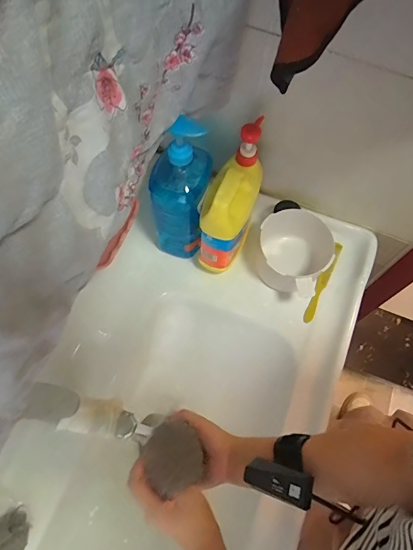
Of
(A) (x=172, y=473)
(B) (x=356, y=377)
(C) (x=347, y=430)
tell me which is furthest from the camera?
(B) (x=356, y=377)

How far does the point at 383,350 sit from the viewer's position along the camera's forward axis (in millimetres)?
1487

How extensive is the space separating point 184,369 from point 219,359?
67 millimetres

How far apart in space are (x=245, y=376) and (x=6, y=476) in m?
0.411

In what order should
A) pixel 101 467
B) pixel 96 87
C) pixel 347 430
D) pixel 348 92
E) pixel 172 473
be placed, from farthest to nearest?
pixel 101 467
pixel 348 92
pixel 172 473
pixel 347 430
pixel 96 87

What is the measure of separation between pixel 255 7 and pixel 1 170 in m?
0.422

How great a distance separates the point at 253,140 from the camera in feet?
1.778

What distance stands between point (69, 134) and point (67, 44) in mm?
66

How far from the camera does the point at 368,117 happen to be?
1.928 feet

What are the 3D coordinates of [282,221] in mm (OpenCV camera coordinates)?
(138, -96, 689)

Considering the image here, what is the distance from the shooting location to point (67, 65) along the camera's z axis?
25.8 centimetres

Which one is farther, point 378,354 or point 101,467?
point 378,354

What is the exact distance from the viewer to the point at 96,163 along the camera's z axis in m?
0.331

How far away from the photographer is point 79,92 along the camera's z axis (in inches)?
11.17

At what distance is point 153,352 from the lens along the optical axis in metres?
0.705

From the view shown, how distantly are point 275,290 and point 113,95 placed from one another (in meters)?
0.477

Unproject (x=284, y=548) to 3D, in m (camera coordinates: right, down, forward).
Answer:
(0.105, 0.368, 0.513)

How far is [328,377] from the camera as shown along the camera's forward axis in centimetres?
68.7

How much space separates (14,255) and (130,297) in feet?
1.448

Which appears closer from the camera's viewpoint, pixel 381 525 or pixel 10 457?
pixel 381 525

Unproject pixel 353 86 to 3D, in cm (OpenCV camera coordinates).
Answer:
(20.5, -26.3, 53.2)

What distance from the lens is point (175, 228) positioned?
2.114 feet

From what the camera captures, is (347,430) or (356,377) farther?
(356,377)
